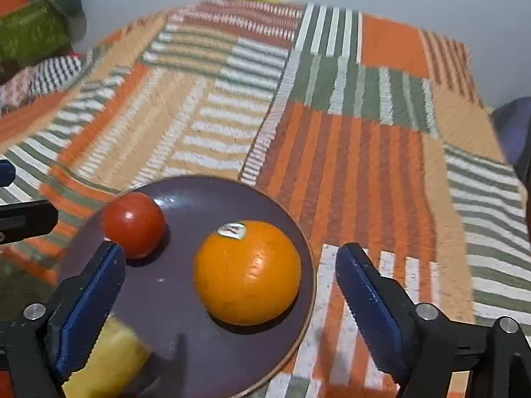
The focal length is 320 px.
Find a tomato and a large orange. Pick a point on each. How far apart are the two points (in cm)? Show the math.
Tomato: pixel (134, 221), depth ≈ 21.9 cm
Large orange: pixel (247, 265), depth ≈ 17.3 cm
Offset across the image ≈ 8.1 cm
Depth offset = 21.9 - 17.3 = 4.6 cm
Total distance = √(offset across the image² + depth offset²) = √(8.1² + 4.6²) = 9.3 cm
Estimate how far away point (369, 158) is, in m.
0.313
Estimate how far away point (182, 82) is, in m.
0.395
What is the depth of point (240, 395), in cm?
14.7
